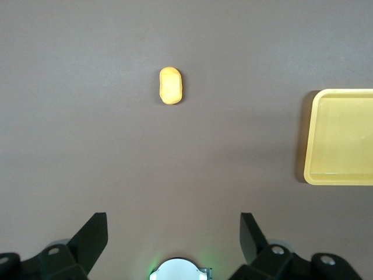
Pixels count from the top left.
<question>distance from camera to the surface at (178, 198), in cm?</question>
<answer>The surface at (178, 198) sits about 66.7 centimetres away.</answer>
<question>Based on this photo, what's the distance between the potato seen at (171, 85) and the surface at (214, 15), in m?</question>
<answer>roughly 0.207 metres</answer>
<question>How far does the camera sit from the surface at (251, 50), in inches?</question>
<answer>The camera is 22.4 inches from the surface at (251, 50).</answer>
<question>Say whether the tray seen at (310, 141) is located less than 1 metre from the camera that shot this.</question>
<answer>yes</answer>
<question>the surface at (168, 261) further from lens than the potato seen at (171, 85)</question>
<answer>yes</answer>
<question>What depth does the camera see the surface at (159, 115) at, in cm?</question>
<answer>The depth is 61.6 centimetres.</answer>
